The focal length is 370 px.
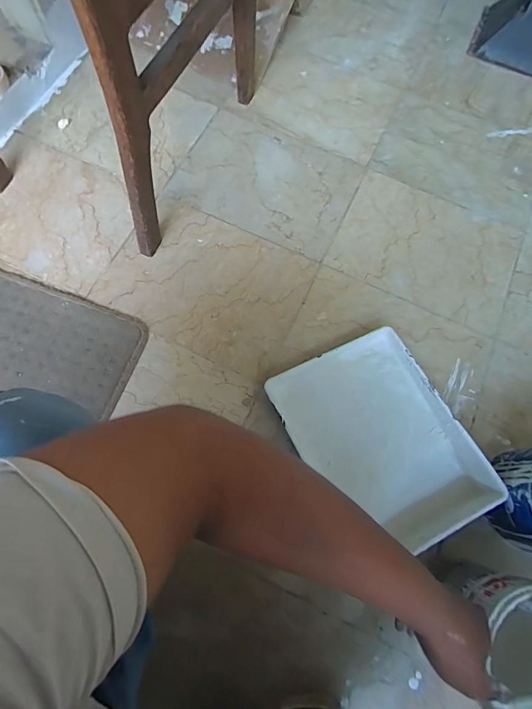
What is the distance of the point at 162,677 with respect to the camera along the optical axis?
53.6 centimetres

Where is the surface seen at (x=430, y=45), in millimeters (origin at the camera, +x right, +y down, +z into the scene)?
(455, -854, 1016)

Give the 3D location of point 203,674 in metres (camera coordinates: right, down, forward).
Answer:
(-0.092, 0.476, 0.546)

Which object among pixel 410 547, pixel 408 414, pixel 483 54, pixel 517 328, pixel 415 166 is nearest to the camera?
pixel 410 547

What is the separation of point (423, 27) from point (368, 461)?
120.3 centimetres

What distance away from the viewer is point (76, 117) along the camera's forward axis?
87.6 centimetres

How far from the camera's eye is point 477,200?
862mm

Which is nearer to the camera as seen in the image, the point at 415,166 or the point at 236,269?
the point at 236,269

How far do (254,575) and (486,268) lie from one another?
2.542 feet

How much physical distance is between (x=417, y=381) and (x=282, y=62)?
0.909 meters

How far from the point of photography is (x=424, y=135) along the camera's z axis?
92.5 centimetres

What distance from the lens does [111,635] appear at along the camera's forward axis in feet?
0.518

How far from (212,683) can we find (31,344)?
2.116 ft

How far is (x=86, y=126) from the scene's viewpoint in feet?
2.855

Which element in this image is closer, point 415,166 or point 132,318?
point 132,318

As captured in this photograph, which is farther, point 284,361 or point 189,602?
point 284,361

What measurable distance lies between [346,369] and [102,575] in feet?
1.928

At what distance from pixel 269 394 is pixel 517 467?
0.419 meters

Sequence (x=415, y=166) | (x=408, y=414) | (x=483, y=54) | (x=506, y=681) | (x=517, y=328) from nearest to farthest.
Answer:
(x=506, y=681) < (x=408, y=414) < (x=517, y=328) < (x=415, y=166) < (x=483, y=54)

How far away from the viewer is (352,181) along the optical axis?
2.850 ft

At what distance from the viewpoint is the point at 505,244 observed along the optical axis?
823 millimetres

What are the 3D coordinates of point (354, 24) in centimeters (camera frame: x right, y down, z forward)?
(25.1, -93.4, 103.9)

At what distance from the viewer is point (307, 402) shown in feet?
2.221
